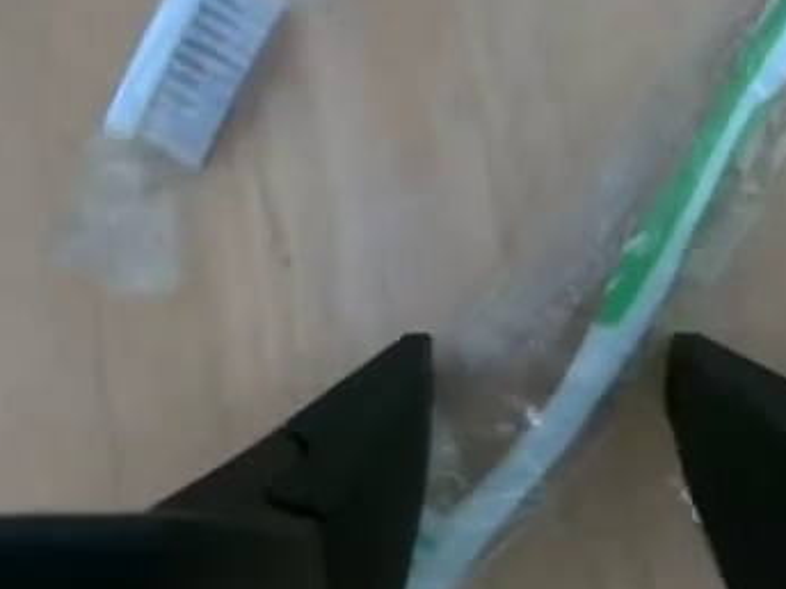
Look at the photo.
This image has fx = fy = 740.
Input: After turning this image 90 degrees to the left, is the green-and-white wrapped toothbrush at (691,199) in the top or bottom half?
Output: top
Input: Pushing the green-and-white wrapped toothbrush at (691,199) over toward the white brush at (211,3): right or left, camera view?
Output: left
Input: Moving the white brush at (211,3) which way, right or left, would make it less off-centre in the picture?
Output: right
